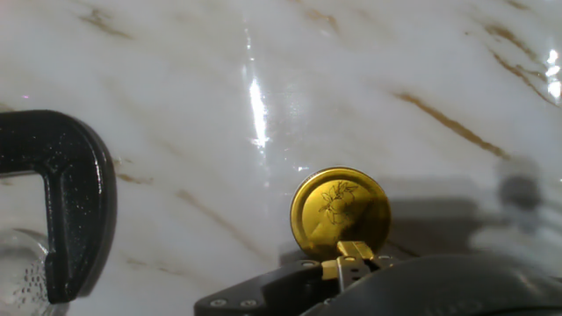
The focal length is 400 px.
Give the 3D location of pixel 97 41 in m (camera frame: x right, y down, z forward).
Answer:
(-0.141, -0.088, 0.298)

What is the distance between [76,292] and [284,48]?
229 millimetres

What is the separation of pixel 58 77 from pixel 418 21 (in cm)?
26.9

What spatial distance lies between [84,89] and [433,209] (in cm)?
27.2

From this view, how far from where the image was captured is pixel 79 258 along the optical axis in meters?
0.284

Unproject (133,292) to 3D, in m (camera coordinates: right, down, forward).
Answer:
(-0.114, 0.100, 0.299)

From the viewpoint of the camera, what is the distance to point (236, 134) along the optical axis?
0.293m

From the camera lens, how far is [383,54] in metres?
0.289

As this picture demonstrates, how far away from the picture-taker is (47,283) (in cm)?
27.4

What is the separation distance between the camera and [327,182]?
27.7 centimetres

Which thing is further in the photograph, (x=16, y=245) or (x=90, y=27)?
(x=90, y=27)

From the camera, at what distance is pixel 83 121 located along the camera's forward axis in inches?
11.74

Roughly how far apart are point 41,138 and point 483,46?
0.324 m

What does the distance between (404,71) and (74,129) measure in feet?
0.791

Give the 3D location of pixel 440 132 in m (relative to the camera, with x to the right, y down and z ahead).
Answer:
(0.111, -0.020, 0.288)

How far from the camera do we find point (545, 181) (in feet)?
0.936

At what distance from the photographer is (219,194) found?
294 millimetres

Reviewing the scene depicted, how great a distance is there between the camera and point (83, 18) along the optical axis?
29.8cm

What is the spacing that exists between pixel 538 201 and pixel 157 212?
0.910ft
